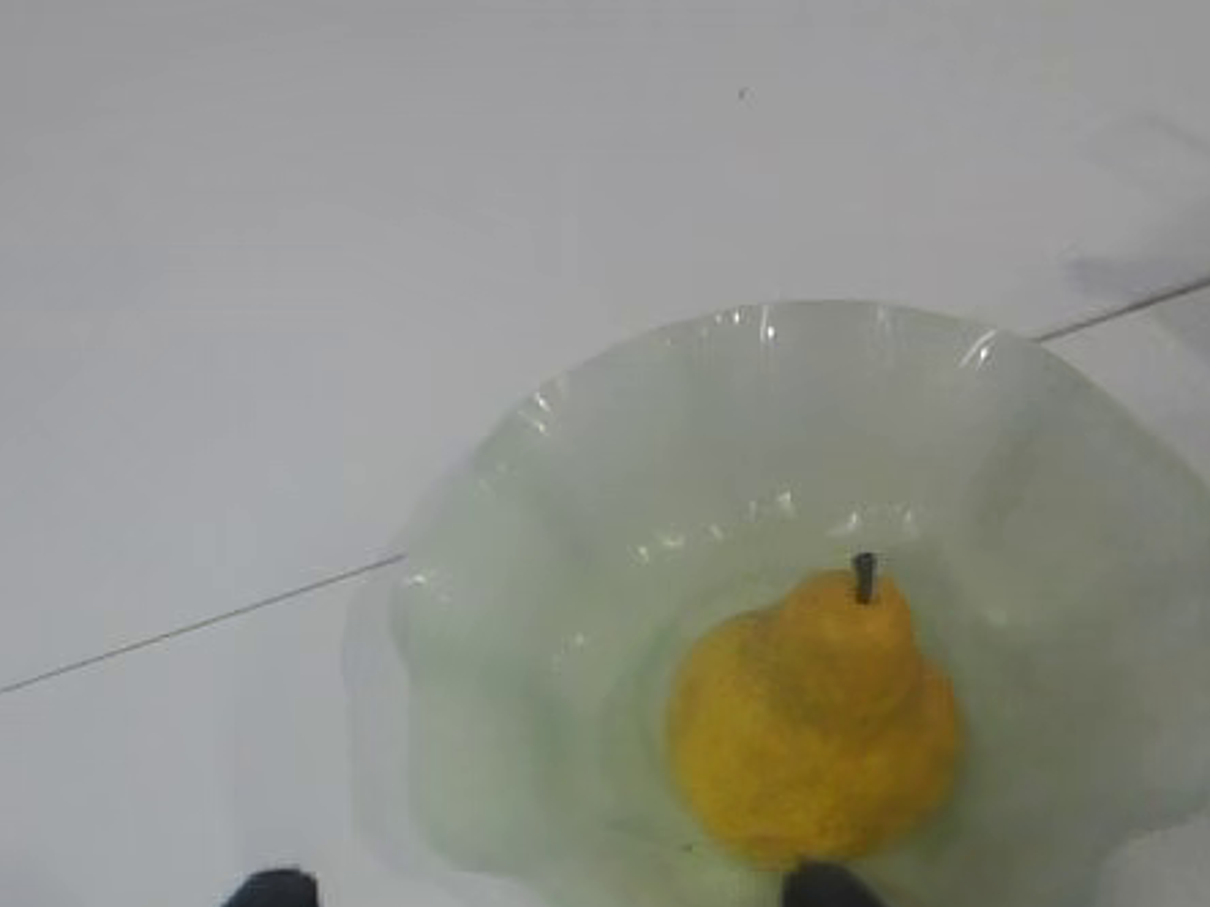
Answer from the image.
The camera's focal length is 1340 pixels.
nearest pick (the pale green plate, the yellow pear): the yellow pear
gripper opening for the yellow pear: 70 millimetres
